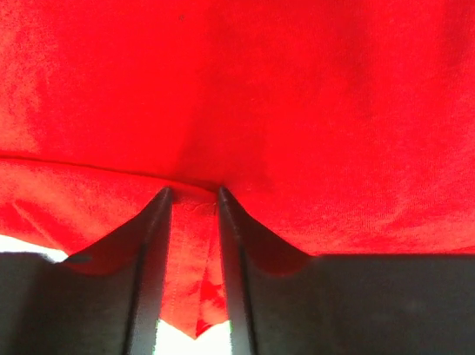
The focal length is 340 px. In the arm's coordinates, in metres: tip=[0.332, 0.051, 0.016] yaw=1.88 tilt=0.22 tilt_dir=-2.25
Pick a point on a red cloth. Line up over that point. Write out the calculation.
Red cloth: pixel (98, 72)
Going straight down, the gripper lands at: (193, 194)
Offset right in the picture ≈ -0.032 m
Offset up in the picture ≈ 0.057 m
Picture right, in the arm's axes = (cos(yaw), sin(yaw)) = (cos(1.88), sin(1.88)) = (-0.304, 0.953)
Picture up, in the arm's axes = (-sin(yaw), cos(yaw)) = (-0.953, -0.304)
Move = offset right × picture right + offset up × picture up = -0.032 × (-0.304, 0.953) + 0.057 × (-0.953, -0.304) = (-0.045, -0.048) m
Goal = tip + move = (0.332, 0.051) + (-0.045, -0.048) = (0.287, 0.003) m
Distance to move = √((-0.045)² + (-0.048)²) = 0.066 m
Lined up to begin with (within 0.02 m)? 0.066 ≥ 0.02, so no
